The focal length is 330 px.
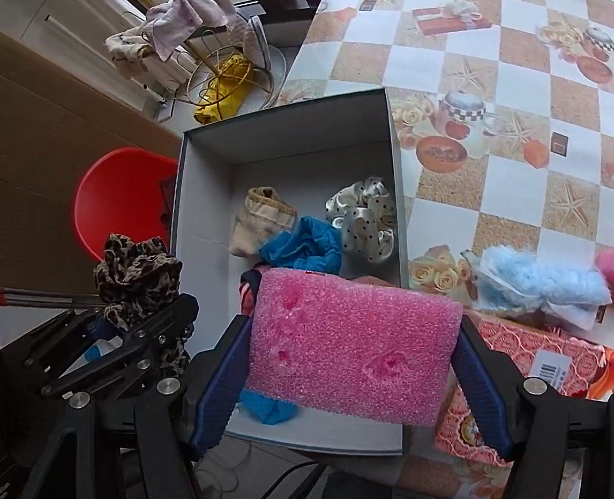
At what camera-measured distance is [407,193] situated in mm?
318

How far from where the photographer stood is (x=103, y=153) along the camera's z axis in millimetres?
762

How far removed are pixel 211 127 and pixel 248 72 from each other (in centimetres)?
88.8

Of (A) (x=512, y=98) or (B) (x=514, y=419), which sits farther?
(A) (x=512, y=98)

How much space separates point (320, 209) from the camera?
34.7cm

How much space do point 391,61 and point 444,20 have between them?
3.85 inches

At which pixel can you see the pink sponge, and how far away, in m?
[354, 344], 0.104 m

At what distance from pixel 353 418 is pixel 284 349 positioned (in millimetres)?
226

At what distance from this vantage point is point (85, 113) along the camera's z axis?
65.6 centimetres

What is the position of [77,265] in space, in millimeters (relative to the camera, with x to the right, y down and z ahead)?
(-691, 56, 814)

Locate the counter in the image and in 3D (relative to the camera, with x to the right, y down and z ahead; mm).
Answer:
(590, 124), at (307, -136, 244)

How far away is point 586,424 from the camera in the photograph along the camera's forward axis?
5.2cm

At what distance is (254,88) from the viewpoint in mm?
1101

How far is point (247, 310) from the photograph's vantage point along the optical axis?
322 millimetres

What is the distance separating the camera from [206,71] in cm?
118.3

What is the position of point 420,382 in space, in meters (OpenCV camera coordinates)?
(0.037, 0.045, 0.100)

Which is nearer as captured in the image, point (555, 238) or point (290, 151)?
point (555, 238)

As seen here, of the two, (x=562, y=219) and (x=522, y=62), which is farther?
(x=522, y=62)

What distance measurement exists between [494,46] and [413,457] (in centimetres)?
47.1
